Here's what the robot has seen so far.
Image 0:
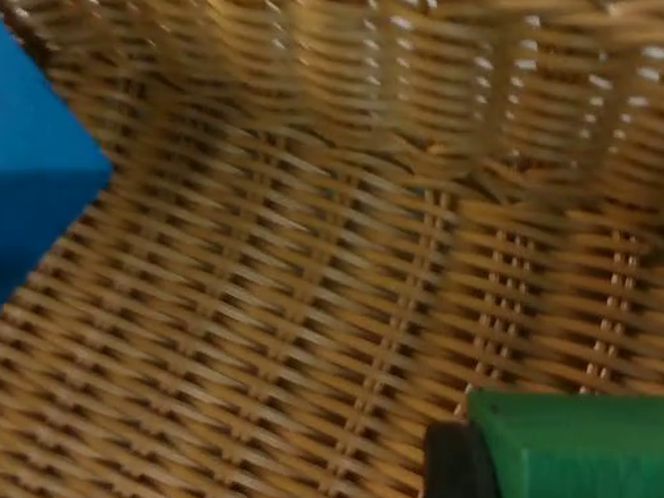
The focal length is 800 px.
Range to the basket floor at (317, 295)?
That's 20.7 cm.

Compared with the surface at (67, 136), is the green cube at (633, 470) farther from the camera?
no

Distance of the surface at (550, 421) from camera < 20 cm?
yes

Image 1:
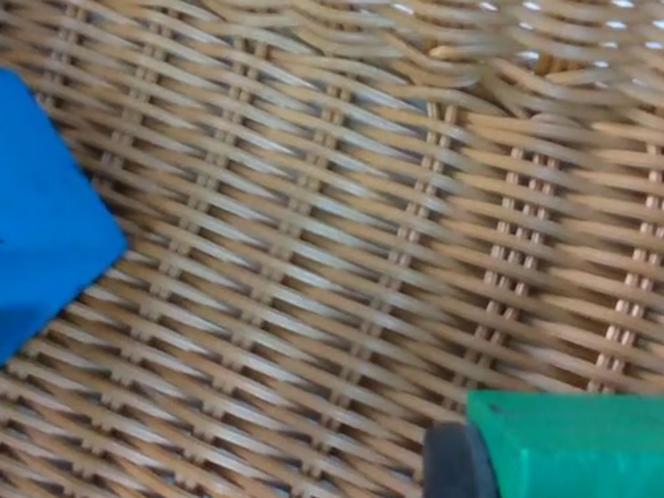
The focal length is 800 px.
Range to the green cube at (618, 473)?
The camera is 8.3 cm from the green cube at (618, 473).

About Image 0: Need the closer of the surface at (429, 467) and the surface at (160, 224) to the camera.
I'd say the surface at (429, 467).

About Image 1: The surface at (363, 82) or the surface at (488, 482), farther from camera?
The surface at (363, 82) is more distant.

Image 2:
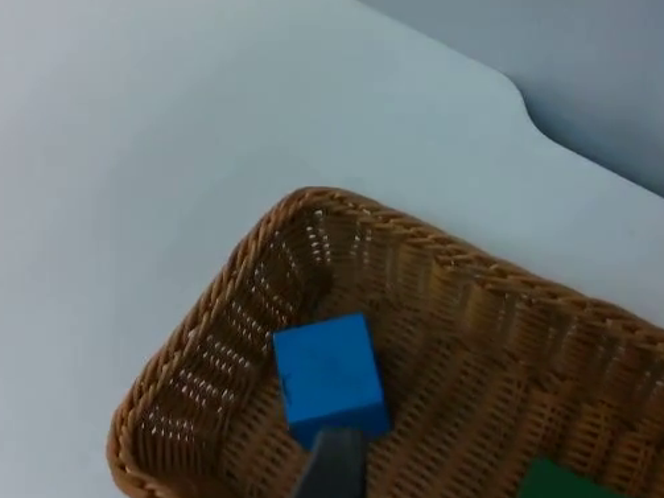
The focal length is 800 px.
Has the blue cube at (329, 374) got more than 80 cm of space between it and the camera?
no

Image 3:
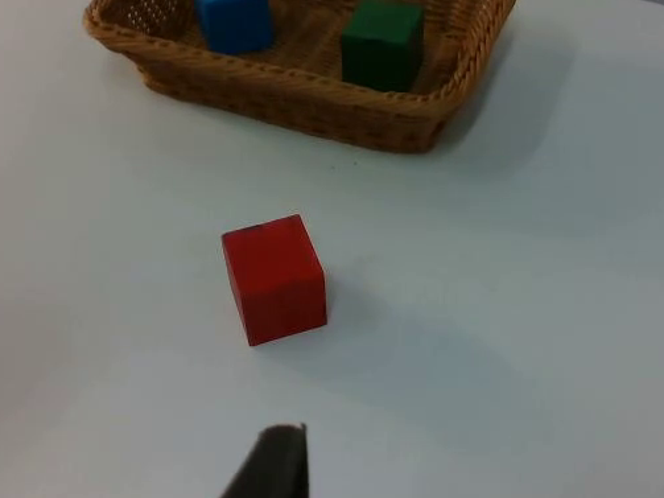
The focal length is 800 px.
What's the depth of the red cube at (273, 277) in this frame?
Its depth is about 44.0 cm.

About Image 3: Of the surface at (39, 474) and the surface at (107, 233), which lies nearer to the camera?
Pretty sure it's the surface at (39, 474).

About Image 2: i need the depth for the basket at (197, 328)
41.7 cm from the camera.

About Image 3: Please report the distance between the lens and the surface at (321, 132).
That's 58.9 cm.

